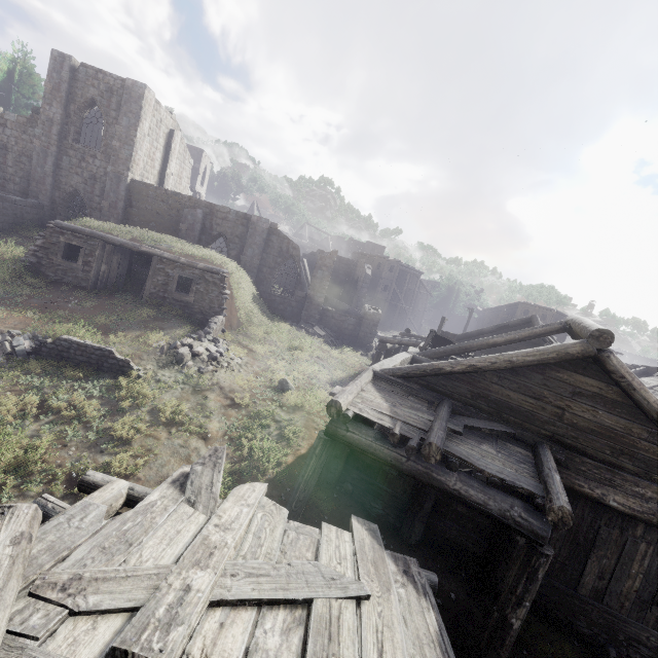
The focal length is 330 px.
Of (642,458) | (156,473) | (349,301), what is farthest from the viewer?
(349,301)

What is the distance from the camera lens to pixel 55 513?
13.1ft

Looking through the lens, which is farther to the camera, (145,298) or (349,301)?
(349,301)

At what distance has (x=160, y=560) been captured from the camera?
3.57 m

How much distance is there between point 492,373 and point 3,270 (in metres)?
19.5

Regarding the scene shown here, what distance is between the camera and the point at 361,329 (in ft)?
84.8

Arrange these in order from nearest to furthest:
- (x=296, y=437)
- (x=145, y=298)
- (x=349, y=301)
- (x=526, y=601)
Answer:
(x=526, y=601) < (x=296, y=437) < (x=145, y=298) < (x=349, y=301)

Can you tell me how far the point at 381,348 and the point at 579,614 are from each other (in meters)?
13.0

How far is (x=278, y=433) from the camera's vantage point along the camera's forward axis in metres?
11.2

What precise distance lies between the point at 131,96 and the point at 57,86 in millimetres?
4566

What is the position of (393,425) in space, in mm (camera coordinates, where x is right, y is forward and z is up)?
(1418, 7258, -2121)

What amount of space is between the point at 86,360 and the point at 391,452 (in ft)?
34.9

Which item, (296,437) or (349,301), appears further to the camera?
(349,301)

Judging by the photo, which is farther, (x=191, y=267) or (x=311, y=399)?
(x=191, y=267)

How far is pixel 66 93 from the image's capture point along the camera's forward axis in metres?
21.4

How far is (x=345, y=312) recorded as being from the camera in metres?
31.0

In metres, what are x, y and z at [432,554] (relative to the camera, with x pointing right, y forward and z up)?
(2.62, 8.34, -5.72)

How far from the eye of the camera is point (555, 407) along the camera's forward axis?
300 inches

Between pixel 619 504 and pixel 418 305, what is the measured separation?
4750cm

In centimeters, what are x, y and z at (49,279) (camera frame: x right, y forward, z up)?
(-1348, 1588, 241)

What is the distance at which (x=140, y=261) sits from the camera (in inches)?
845

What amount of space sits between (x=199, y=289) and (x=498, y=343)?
13.6 metres

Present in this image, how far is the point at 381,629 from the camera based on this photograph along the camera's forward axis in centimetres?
345
